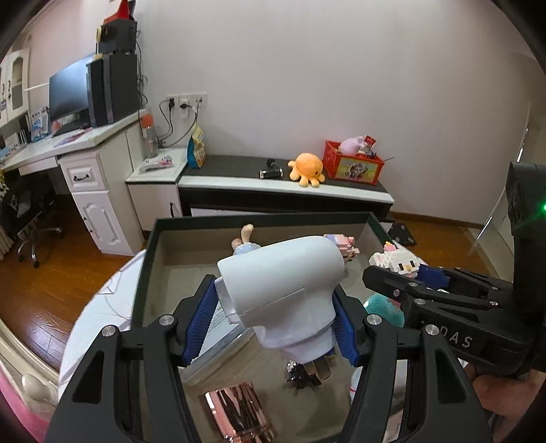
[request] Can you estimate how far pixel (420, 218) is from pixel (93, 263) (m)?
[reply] approx. 2.685 m
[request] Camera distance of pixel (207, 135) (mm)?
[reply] approx. 1150 mm
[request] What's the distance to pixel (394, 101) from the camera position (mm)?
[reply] approx. 1003 mm
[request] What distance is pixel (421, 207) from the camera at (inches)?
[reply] approx. 62.1 in
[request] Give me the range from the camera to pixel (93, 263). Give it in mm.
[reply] approx. 954 mm
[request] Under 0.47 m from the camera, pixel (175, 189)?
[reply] no
